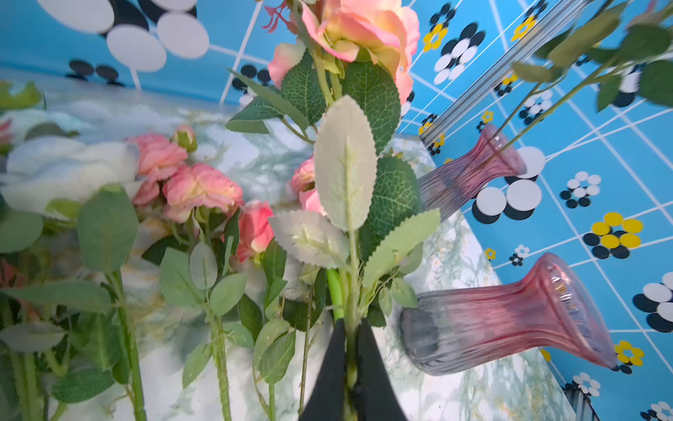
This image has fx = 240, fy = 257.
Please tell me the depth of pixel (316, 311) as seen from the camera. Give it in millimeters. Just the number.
268
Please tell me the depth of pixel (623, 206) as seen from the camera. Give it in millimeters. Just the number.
499
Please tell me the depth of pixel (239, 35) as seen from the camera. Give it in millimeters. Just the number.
341
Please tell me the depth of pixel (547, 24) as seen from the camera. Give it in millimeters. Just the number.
560
